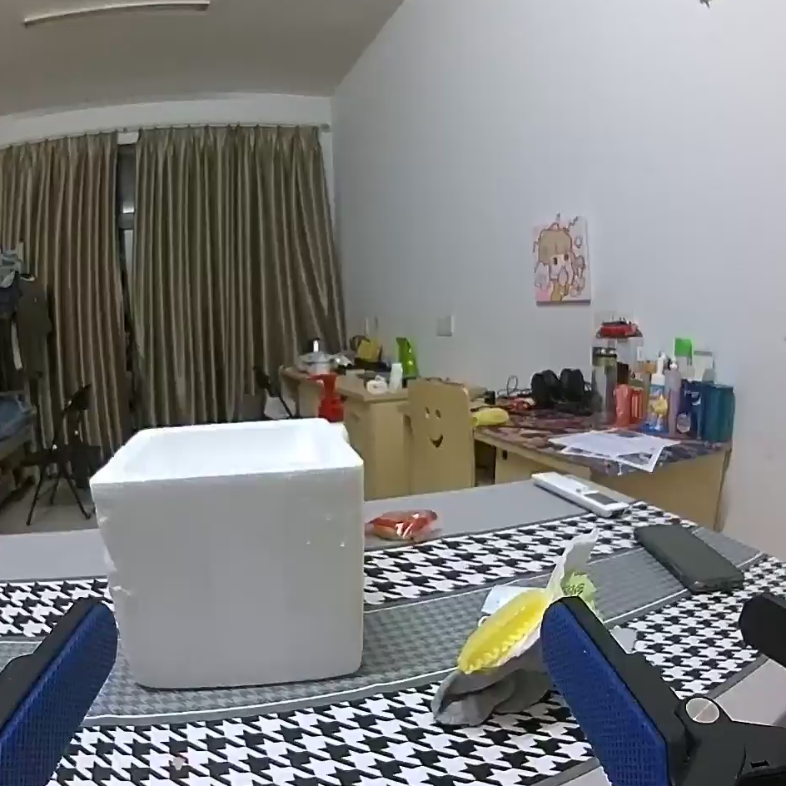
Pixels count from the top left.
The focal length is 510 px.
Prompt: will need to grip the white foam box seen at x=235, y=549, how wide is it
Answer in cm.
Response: Best guess: 17cm.

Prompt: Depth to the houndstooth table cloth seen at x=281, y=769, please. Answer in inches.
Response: It's roughly 10in from the lens.

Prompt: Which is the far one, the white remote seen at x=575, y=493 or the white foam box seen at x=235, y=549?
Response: I'd go with the white remote.

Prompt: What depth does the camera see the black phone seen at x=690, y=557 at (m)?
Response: Looks like 0.45m.

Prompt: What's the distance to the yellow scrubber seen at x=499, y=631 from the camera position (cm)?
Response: 27cm or so.

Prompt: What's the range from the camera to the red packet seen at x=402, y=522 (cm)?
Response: It's about 60cm away.

